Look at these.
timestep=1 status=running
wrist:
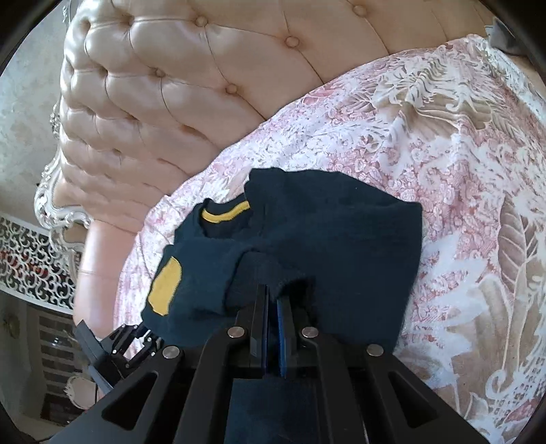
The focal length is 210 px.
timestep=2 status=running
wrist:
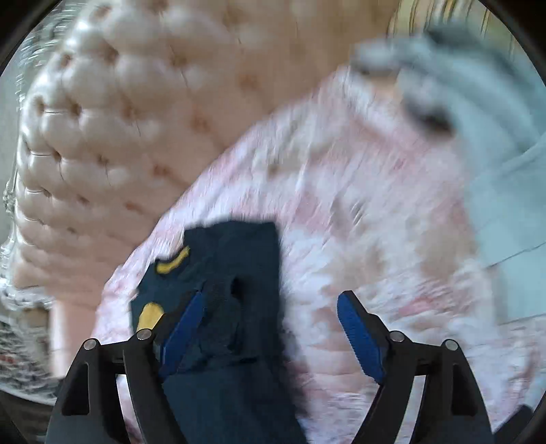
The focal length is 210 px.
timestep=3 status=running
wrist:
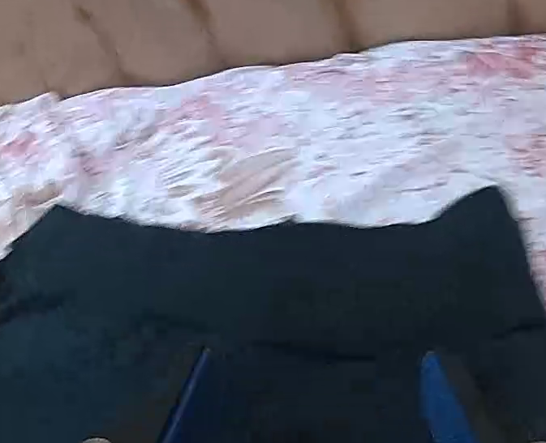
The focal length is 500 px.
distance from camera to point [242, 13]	39 cm
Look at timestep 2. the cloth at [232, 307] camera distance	19 cm
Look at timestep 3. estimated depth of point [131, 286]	21 cm
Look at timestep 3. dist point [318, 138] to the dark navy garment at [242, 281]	11 cm
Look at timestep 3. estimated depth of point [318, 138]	27 cm
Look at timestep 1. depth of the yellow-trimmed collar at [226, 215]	21 cm
